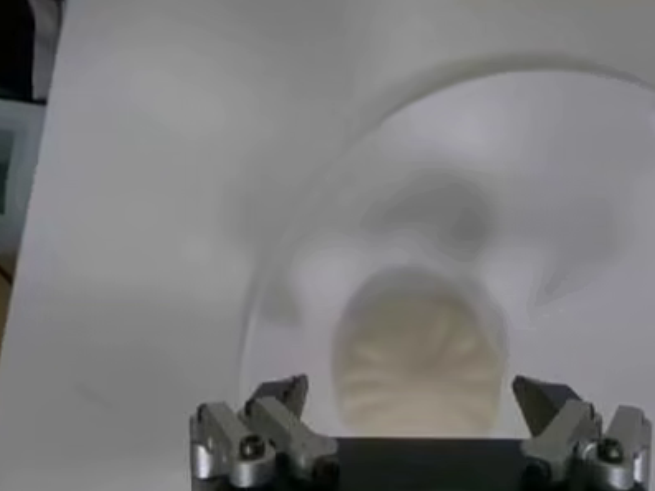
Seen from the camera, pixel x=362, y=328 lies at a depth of 272 mm.
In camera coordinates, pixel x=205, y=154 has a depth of 301 mm.
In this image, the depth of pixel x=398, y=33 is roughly 306 mm.
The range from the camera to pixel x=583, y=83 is 270 mm.
